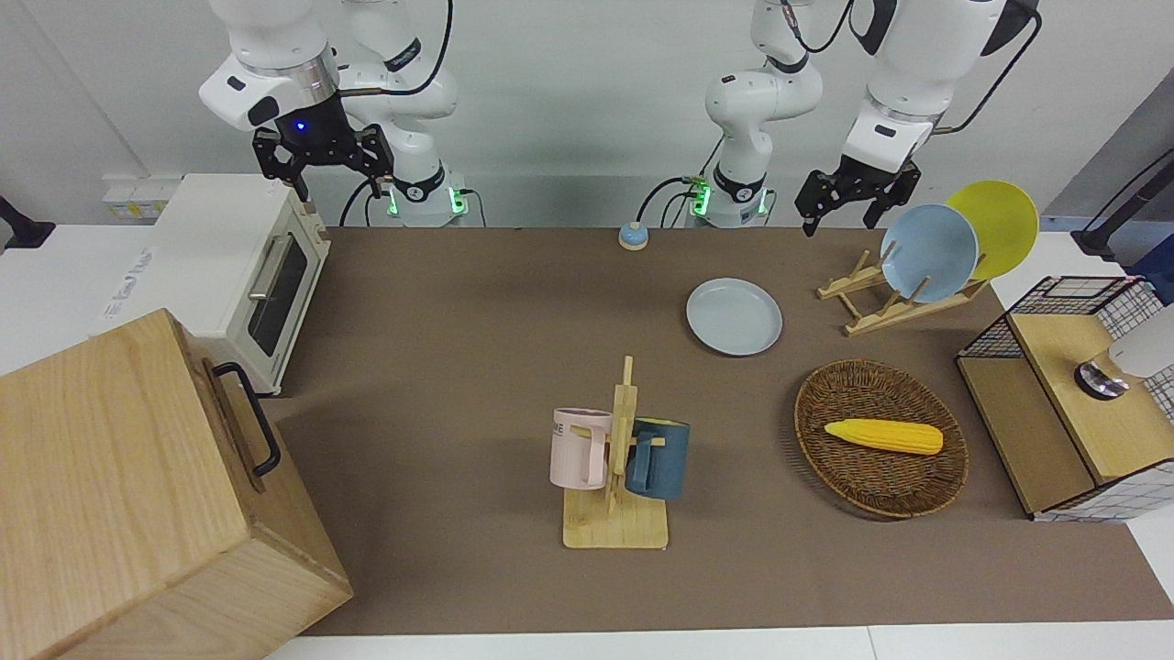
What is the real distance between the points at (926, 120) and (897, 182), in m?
0.159
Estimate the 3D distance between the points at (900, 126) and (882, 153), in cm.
3.9
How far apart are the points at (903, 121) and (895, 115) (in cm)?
1.1
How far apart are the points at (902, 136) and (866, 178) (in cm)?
8.3
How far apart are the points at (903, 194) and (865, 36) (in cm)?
22.9
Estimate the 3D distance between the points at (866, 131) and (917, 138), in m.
0.054
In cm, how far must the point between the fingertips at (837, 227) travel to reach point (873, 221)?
4.7
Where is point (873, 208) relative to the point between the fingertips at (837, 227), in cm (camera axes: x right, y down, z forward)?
4.1, -2.3, -2.0
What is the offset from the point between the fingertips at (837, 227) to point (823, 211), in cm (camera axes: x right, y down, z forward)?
-4.4, -1.2, -5.5
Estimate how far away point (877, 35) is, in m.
0.601
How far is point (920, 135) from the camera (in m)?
0.606
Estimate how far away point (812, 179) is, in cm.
72.1
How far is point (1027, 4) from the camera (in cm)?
58.1
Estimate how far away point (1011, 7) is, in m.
0.585
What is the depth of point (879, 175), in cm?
67.5
